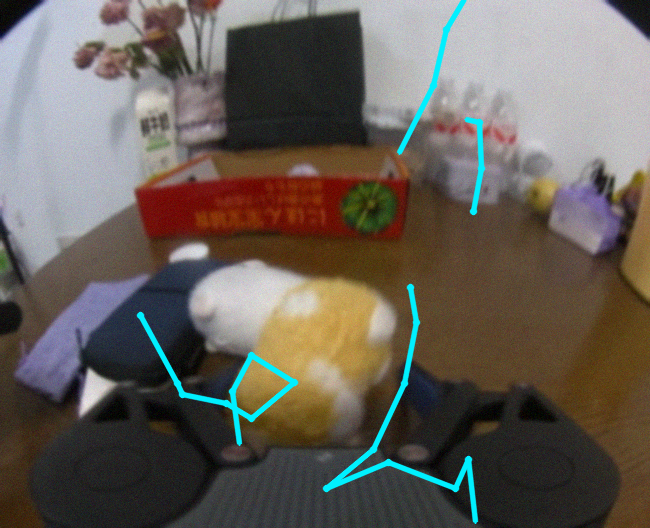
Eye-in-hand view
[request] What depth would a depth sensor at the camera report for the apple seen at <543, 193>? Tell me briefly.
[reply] Depth: 38 centimetres.
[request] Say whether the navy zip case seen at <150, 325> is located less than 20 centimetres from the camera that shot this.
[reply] yep
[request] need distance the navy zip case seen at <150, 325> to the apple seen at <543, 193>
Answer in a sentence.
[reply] I'd say 54 centimetres.
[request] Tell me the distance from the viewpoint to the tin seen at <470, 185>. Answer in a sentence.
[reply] Its depth is about 44 centimetres.
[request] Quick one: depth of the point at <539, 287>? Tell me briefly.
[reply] 24 centimetres or so.
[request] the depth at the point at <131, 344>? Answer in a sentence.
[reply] It's roughly 14 centimetres from the lens.
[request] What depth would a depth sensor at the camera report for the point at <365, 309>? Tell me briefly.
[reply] Looks like 12 centimetres.
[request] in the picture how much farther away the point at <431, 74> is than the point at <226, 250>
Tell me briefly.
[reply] About 15 centimetres further away.
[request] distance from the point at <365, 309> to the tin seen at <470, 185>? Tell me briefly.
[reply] approx 43 centimetres
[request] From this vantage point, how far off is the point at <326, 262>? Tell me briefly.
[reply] 28 centimetres or so.
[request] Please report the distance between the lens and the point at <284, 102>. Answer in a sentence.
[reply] It's about 45 centimetres away.
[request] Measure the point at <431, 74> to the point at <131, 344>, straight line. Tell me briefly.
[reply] Estimated: 64 centimetres.
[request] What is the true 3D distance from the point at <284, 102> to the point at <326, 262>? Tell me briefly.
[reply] ~35 centimetres
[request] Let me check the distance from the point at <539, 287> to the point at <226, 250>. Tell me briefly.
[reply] Estimated: 32 centimetres.
